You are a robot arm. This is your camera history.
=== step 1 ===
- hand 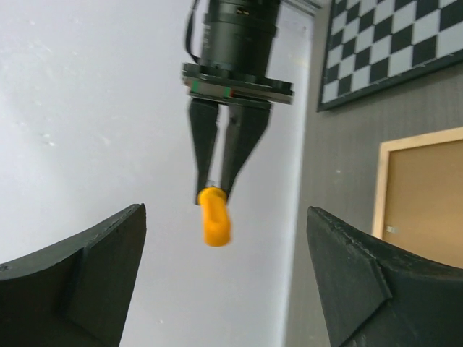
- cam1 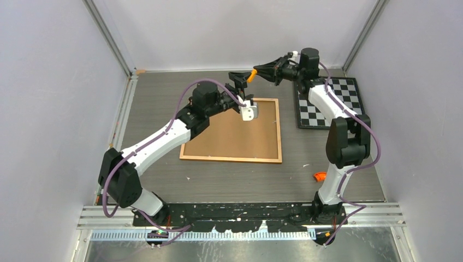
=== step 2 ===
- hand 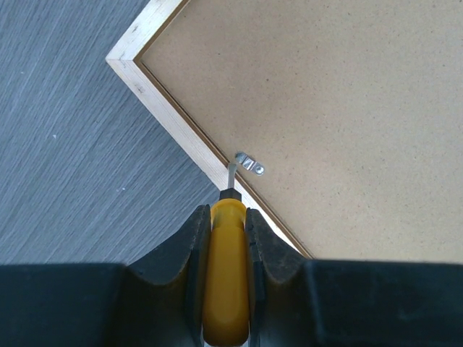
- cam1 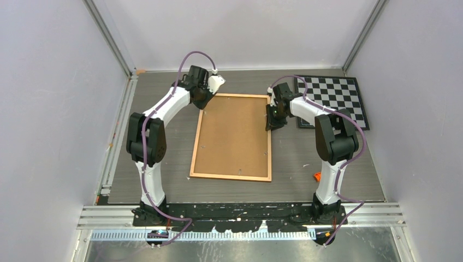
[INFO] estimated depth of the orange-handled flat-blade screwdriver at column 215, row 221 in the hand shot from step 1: 18 centimetres.
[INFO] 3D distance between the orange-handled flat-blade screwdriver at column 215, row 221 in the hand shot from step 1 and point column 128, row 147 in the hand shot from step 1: 40 centimetres.
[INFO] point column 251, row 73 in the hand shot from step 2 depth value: 20 centimetres.
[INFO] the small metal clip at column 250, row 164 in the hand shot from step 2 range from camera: 22 centimetres.
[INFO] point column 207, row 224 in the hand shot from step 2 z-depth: 12 centimetres.
